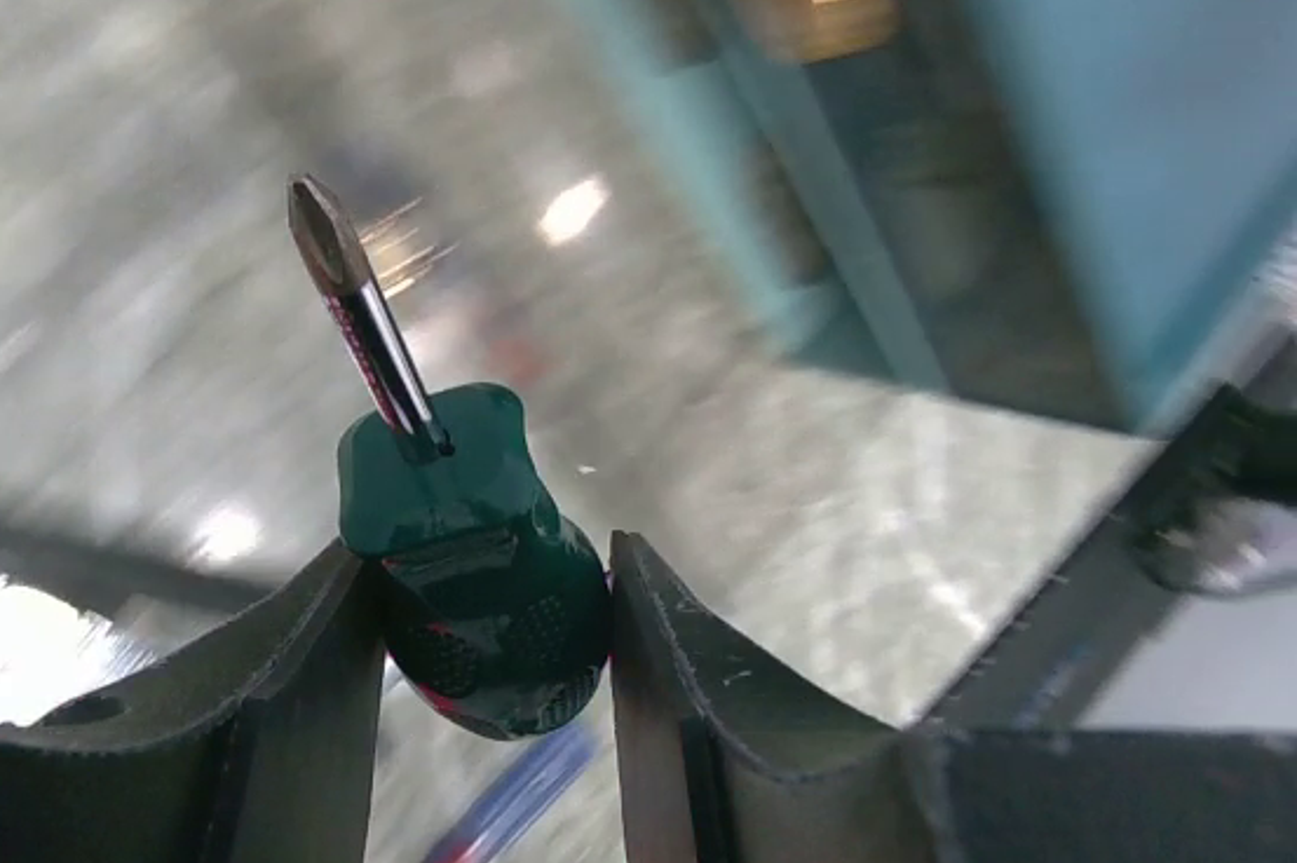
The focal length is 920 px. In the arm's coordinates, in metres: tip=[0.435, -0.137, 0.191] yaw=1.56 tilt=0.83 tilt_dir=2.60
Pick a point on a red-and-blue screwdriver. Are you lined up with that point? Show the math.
Red-and-blue screwdriver: pixel (554, 760)
Where the gripper would land if lowered vertically: (506, 548)
Error right in the picture ≈ 0.114 m
Error up in the picture ≈ -0.161 m
Picture right, in the arm's axes = (cos(yaw), sin(yaw)) = (cos(1.56), sin(1.56)) = (0.011, 1.000)
Picture up, in the arm's axes = (-sin(yaw), cos(yaw)) = (-1.000, 0.011)
Move = error right * picture right + error up * picture up = 0.114 * (0.011, 1.000) + (-0.161) * (-1.000, 0.011) = (0.162, 0.112) m
Goal = tip + move = (0.435, -0.137) + (0.162, 0.112) = (0.597, -0.025) m
Length of the move = sqrt(0.162^2 + 0.112^2) = 0.197 m
Lined up (within 0.02 m)? 0.197 >= 0.02, so no
